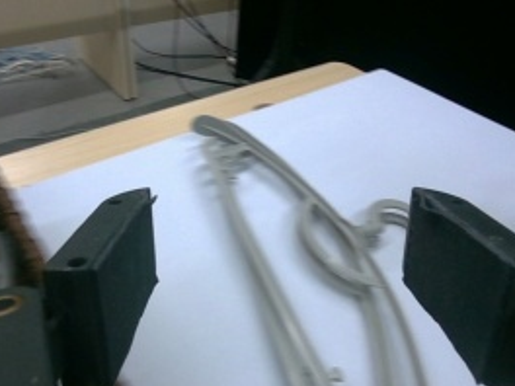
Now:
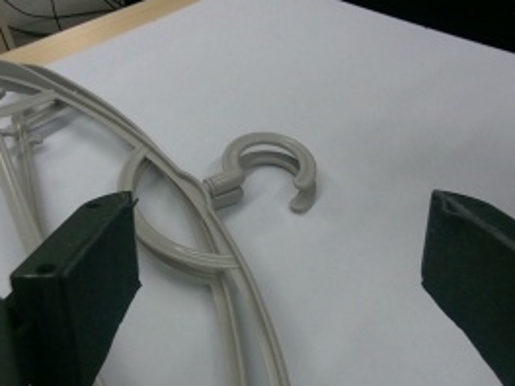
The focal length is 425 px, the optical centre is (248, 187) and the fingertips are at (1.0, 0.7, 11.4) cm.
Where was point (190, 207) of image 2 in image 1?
[343, 240]
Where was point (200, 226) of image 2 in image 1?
[351, 254]
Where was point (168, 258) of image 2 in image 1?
[331, 272]
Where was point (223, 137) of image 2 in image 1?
[363, 197]
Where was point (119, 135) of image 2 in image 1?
[291, 182]
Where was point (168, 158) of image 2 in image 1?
[332, 207]
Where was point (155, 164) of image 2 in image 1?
[320, 209]
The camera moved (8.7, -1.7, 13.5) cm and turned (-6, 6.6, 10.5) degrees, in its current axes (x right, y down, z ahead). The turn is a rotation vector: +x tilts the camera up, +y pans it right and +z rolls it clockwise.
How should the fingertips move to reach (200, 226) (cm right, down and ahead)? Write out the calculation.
In image 1: (351, 254)
Lens distortion: small
Without the rotation = (351, 254) rotated by (6, -6.6, -10.5) degrees = (306, 193)
Parallax in x = 306 - 200 = 106 px
Pixels from centre = 306 - 248 = 58 px
Depth = (focal length × move right - pixels from centre × move ahead) / parallax = (425 × 8.7 - 58 × 13.5) / 106 = (3697.5 - 783) / 106 = 2914.5 / 106 = 27.5 cm
Right of the camera = (x - centre x) × depth / focal length = (200 - 248) × 27.5 / 425 = -3.1 cm
Down from the camera = (y - centre y) × depth / focal length = (226 - 187) × 27.5 / 425 = 2.5 cm
From the fingertips = (right, down, depth) - fingertips = (-3.1, 2.5, 27.5) - (1.0, 0.7, 11.4) = (-4.1, 1.8, 16.1) cm
Would the fingertips close on that exact spot? no
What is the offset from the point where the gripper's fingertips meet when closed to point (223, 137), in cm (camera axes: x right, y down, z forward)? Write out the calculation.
In image 1: (363, 197)
Lens distortion: small
Without the rotation = (363, 197) rotated by (6, -6.6, -10.5) degrees = (308, 137)
Parallax in x = 308 - 223 = 85 px
Pixels from centre = 308 - 248 = 60 px
Depth = (focal length × move right - pixels from centre × move ahead) / parallax = (425 × 8.7 - 60 × 13.5) / 85 = (3697.5 - 810) / 85 = 2887.5 / 85 = 34.0 cm
Right of the camera = (x - centre x) × depth / focal length = (223 - 248) × 34.0 / 425 = -2.0 cm
Down from the camera = (y - centre y) × depth / focal length = (137 - 187) × 34.0 / 425 = -4.0 cm
From the fingertips = (right, down, depth) - fingertips = (-2.0, -4.0, 34.0) - (1.0, 0.7, 11.4) = (-3.0, -4.7, 22.6) cm
Would the fingertips close on that exact spot? no
